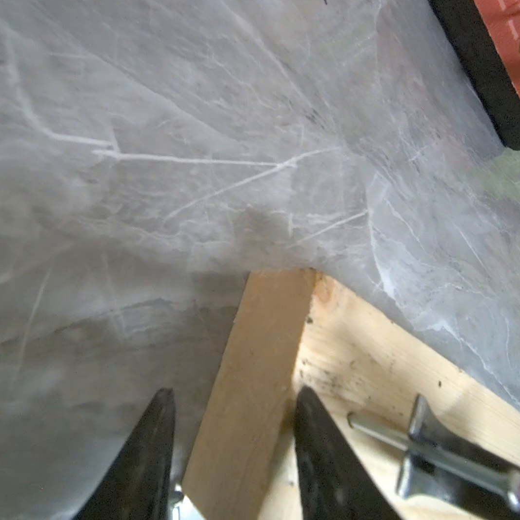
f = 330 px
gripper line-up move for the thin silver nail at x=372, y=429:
Right: 5cm; down: 2cm
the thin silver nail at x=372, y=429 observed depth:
11cm
